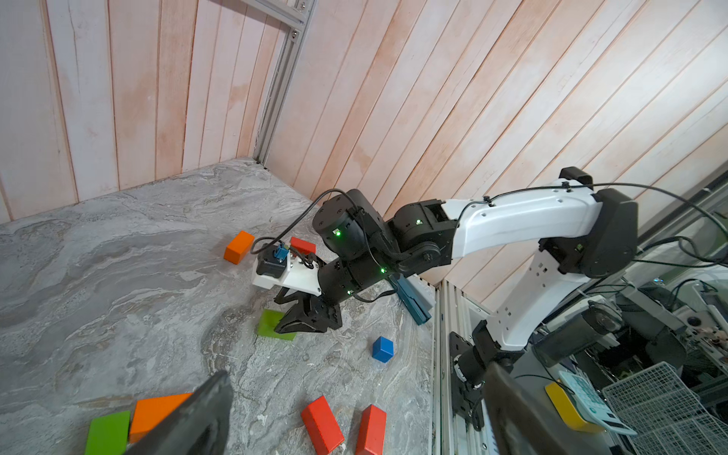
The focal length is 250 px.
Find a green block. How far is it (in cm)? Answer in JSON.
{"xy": [110, 427], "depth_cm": 24.7}
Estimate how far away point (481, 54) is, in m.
0.603
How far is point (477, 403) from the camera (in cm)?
52.5
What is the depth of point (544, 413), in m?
0.068
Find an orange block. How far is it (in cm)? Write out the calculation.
Location: (239, 247)
Opposite edges: (228, 260), (249, 234)
Apparent size = √((249 − 228)² + (260 − 234)²) = 33 px
Real size ≈ 6.1 cm
Depth = focal length × real size / apparent size = 250 × 6.1 / 33 = 46.2 cm
